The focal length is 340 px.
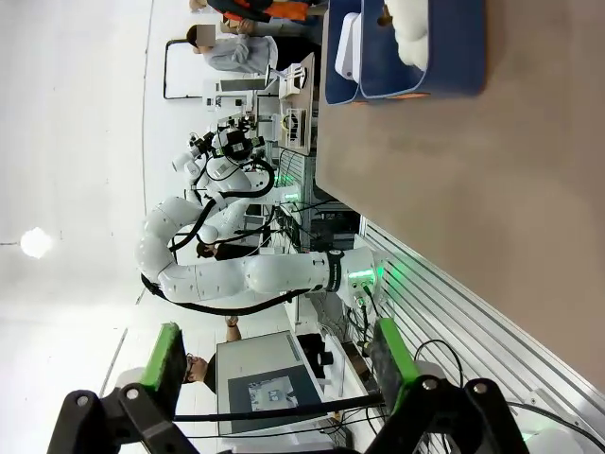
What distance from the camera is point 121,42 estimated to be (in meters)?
3.57

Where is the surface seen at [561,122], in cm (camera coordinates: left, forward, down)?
(-25.2, 25.1, -10.8)

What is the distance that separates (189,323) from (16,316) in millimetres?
2978

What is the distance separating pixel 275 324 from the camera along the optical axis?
4.00 metres

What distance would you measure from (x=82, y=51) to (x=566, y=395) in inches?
208.18

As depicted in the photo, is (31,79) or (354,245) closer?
(354,245)

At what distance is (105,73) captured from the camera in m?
3.64

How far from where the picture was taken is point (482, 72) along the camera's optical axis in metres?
0.34

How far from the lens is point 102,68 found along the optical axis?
11.839 feet

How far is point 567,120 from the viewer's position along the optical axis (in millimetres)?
244

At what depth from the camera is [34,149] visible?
142.61 inches

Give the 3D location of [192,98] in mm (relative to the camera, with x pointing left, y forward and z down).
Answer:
(1469, 4137, -1792)

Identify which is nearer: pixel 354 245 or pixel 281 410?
pixel 281 410

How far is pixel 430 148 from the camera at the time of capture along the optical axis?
1.610 ft

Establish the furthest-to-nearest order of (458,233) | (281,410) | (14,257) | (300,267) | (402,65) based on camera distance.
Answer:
(14,257)
(300,267)
(281,410)
(402,65)
(458,233)

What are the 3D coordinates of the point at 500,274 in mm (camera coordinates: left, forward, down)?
(-233, 355, 48)

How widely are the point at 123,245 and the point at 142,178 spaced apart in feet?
3.29

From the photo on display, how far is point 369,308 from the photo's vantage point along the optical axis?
1038 mm

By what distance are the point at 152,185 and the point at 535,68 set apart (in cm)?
462.7

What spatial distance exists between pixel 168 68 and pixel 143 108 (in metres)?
0.63

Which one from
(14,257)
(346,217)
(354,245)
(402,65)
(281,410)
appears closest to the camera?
(402,65)

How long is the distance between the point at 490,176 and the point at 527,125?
86mm

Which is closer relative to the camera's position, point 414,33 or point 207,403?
point 414,33
